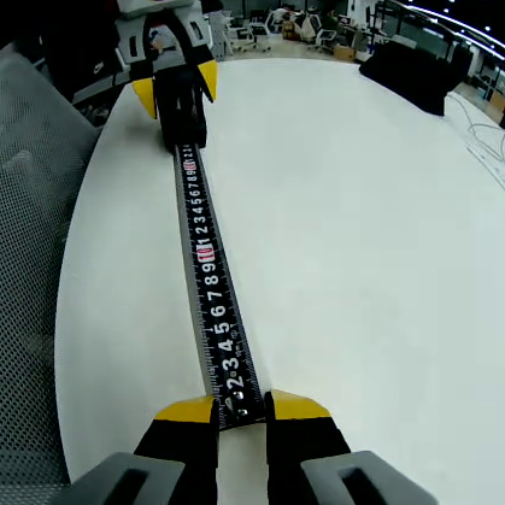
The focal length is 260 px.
the black tape measure @ (223, 347)_width (cm) = 2.5
the black tape measure @ (223, 347) camera distance (cm) = 13.1
